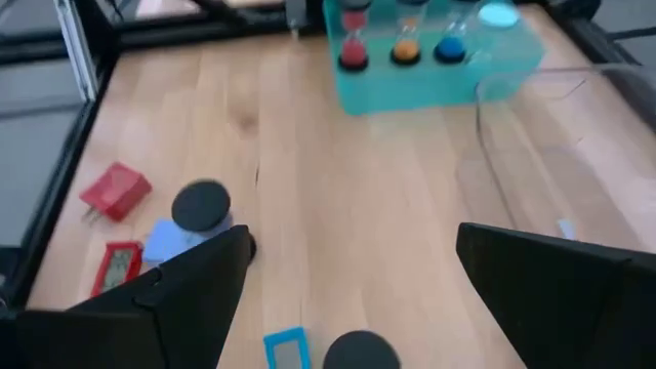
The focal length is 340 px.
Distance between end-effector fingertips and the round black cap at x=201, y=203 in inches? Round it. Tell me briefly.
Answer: 8 in away.
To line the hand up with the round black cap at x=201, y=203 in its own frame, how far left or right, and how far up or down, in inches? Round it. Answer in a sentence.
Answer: Shift 4 in left and 2 in down.
